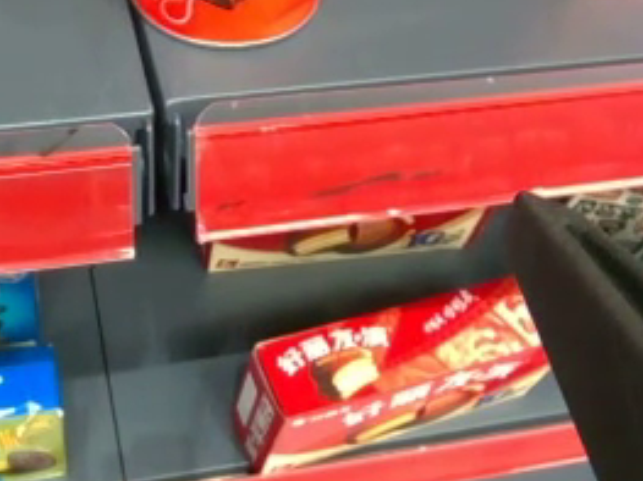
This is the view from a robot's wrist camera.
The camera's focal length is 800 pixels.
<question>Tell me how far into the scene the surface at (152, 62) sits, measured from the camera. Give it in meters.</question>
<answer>0.26 m</answer>
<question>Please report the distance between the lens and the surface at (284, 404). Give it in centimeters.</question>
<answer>53 cm</answer>
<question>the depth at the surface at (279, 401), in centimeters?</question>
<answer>53 cm</answer>
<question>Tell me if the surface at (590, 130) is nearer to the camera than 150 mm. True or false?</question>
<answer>false</answer>
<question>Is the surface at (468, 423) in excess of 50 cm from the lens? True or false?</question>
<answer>true</answer>
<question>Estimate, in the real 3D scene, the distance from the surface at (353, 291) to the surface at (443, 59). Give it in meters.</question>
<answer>0.44 m</answer>
